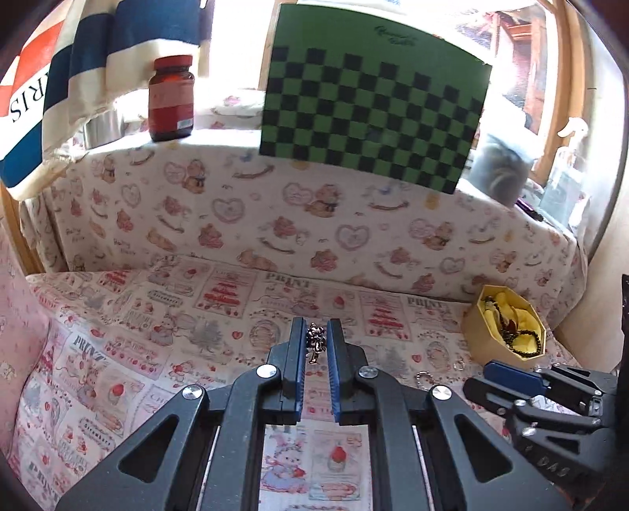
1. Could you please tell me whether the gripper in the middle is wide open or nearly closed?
Nearly closed, holding a small trinket
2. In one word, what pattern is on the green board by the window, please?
Checkered
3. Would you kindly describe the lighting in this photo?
Bright daylight from the window behind
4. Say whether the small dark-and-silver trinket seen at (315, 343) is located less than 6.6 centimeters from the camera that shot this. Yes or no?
No.
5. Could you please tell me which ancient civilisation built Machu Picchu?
Machu Picchu was built by the Inca.
